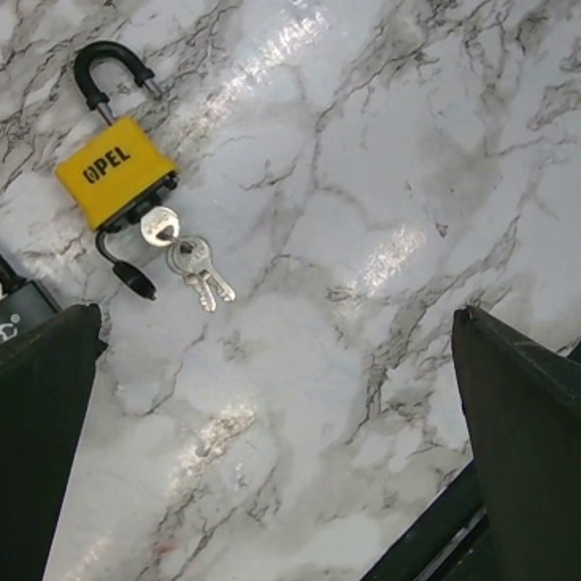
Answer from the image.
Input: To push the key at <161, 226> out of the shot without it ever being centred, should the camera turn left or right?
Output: right
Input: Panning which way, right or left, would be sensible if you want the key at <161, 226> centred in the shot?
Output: left
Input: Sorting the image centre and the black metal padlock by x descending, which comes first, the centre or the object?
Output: the centre
